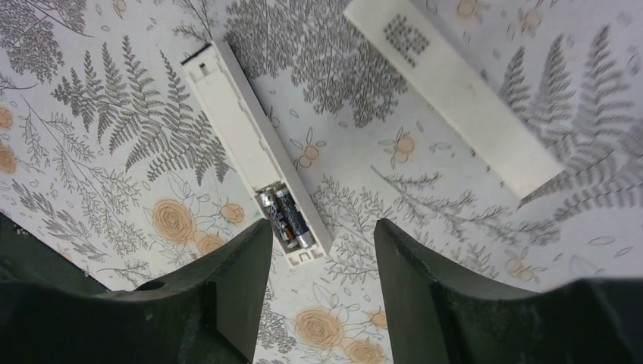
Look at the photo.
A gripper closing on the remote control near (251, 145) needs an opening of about 3.4 centimeters.
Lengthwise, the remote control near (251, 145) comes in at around 14.9 centimeters.
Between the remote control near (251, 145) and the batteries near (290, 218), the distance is 5.3 centimeters.
